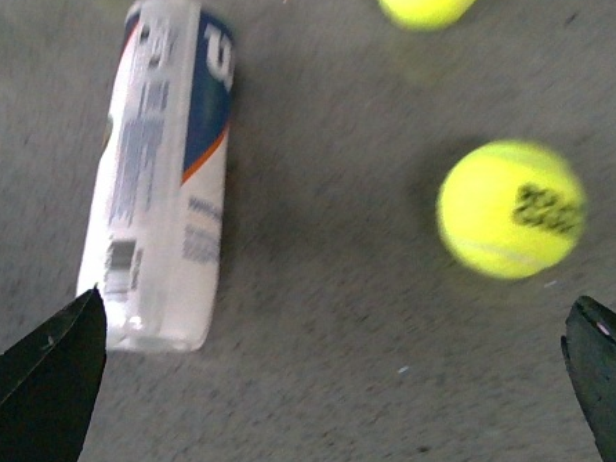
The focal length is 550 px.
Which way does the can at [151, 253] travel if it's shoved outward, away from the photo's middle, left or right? left
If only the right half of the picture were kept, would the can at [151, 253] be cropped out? yes
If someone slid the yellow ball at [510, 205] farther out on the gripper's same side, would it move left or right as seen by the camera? right
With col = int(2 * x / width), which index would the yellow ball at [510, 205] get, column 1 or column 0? column 1
